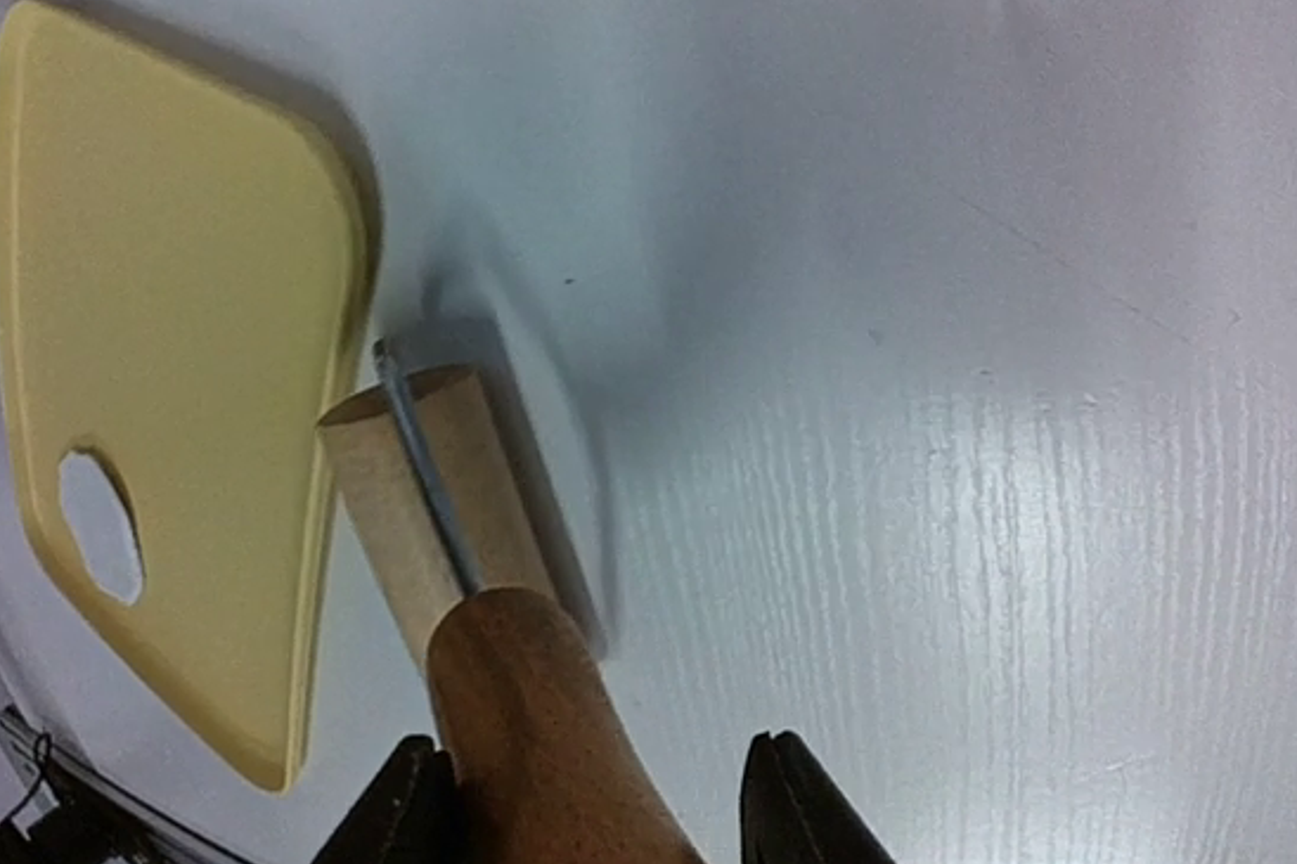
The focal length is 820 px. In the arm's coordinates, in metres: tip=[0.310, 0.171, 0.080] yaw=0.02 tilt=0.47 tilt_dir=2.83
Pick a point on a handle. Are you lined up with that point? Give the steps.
Handle: at (573, 839)
Going straight down, the gripper lands at: (800, 482)
Gap right in the picture ≈ 0.003 m
Gap up in the picture ≈ 0.012 m (measured parallel to the ground, though from here the point appears below the landing spot)
Picture right, in the arm's axes = (cos(yaw), sin(yaw)) = (cos(0.02), sin(0.02)) = (1.000, 0.020)
Picture up, in the arm's axes = (-sin(yaw), cos(yaw)) = (-0.020, 1.000)
Move = gap right * picture right + gap up * picture up = 0.003 * (1.000, 0.020) + 0.012 * (-0.020, 1.000) = (0.003, 0.012) m
New position = tip + move = (0.310, 0.171) + (0.003, 0.012) = (0.313, 0.183) m
Length of the move = sqrt(0.003^2 + 0.012^2) = 0.012 m
Lined up (within 0.02 m)? 0.012 < 0.02, so yes
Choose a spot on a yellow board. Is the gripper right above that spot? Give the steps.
Yellow board: at (185, 261)
Going straight down, the gripper lands at: (800, 482)
Gap right in the picture ≈ -0.196 m
Gap up in the picture ≈ 0.035 m
Picture right, in the arm's axes = (cos(yaw), sin(yaw)) = (cos(0.02), sin(0.02)) = (1.000, 0.020)
Picture up, in the arm's axes = (-sin(yaw), cos(yaw)) = (-0.020, 1.000)
Move = gap right * picture right + gap up * picture up = -0.196 * (1.000, 0.020) + 0.035 * (-0.020, 1.000) = (-0.197, 0.031) m
New position = tip + move = (0.310, 0.171) + (-0.197, 0.031) = (0.113, 0.202) m
Length of the move = sqrt((-0.197)^2 + 0.031^2) = 0.199 m
Lined up (within 0.02 m)? 0.199 >= 0.02, so no
